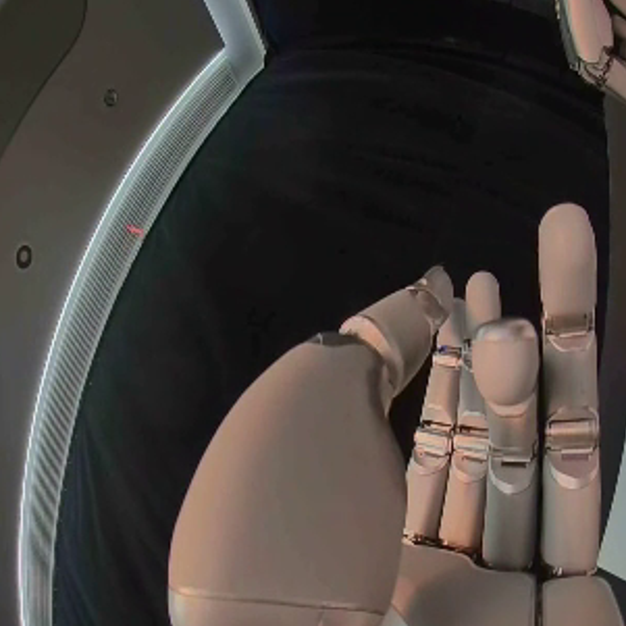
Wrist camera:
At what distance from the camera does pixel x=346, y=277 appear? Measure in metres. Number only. 0.789
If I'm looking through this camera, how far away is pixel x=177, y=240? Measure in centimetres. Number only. 123.7
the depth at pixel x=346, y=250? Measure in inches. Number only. 32.5
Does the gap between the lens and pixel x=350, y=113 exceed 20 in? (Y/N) Y
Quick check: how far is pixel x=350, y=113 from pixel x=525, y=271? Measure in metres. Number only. 0.868
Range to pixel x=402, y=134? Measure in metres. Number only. 0.939
